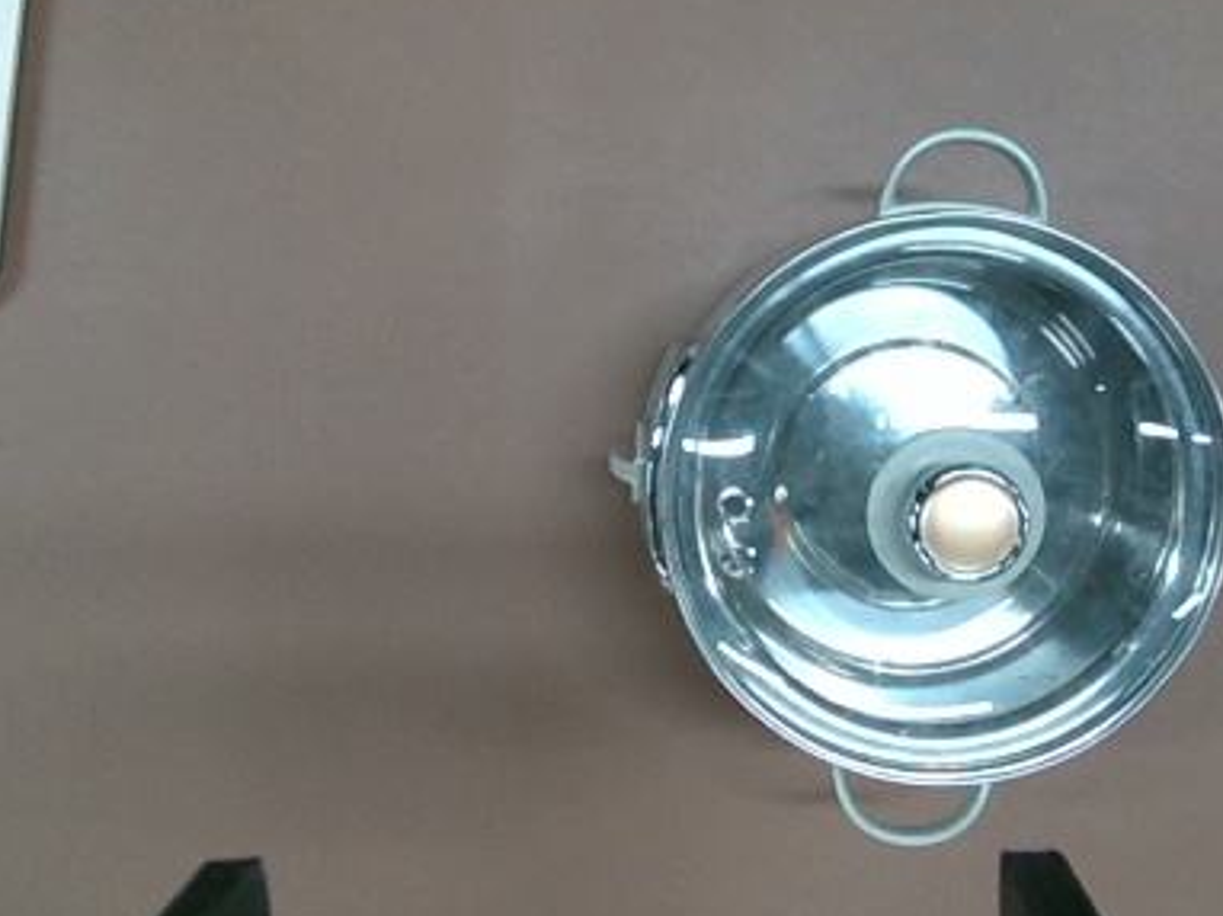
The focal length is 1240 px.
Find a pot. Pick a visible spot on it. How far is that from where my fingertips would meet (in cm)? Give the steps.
Where the fingertips would meet: pixel (637, 876), depth ≈ 16.4 cm
Pot: pixel (926, 469), depth ≈ 48.1 cm
Ahead = object depth - fingertip depth = 48.1 - 16.4 = 31.7 cm
Right of the fingertips ≈ 9.1 cm
Down from the fingertips ≈ -4.3 cm
Distance = √(ahead² + right² + down²) = √(31.7² + 9.1² + (-4.3)²) = 33.3 cm
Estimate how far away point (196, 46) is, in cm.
63.0
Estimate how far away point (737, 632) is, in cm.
53.8
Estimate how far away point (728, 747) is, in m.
0.656
